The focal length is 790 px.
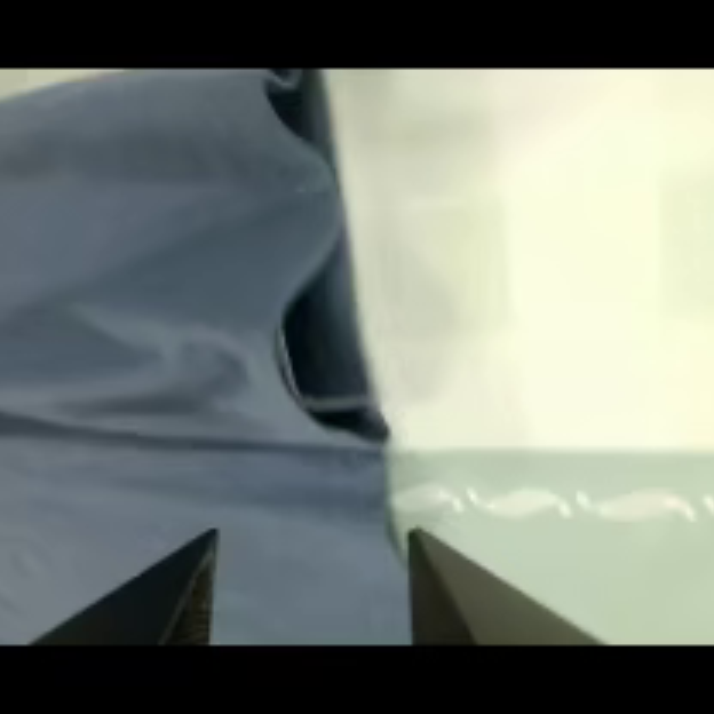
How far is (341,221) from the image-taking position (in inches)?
9.76

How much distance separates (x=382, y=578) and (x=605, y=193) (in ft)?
0.537

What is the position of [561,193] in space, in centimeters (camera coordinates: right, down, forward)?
(5.4, -4.4, 21.8)

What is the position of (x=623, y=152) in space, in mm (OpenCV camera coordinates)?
(67, -52, 208)

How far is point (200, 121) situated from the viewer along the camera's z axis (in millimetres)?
252

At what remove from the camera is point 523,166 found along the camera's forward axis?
220 mm

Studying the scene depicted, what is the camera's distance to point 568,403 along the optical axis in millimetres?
237

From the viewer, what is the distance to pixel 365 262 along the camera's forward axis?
25.2 cm

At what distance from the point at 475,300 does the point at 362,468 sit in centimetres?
7.6

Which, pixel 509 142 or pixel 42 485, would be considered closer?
pixel 509 142

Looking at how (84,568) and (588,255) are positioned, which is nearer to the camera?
(588,255)

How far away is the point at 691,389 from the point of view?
22.0 cm

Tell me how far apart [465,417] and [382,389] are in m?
0.029

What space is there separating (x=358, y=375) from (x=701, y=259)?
108 mm

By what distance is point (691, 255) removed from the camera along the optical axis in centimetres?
20.9

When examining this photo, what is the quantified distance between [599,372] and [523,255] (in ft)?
0.130

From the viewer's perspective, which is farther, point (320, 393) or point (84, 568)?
point (84, 568)

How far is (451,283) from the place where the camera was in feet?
0.788

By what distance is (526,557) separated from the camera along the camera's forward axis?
0.853 feet

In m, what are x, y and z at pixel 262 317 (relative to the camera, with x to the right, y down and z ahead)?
(-0.033, -0.014, 0.272)

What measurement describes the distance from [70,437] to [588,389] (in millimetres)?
224
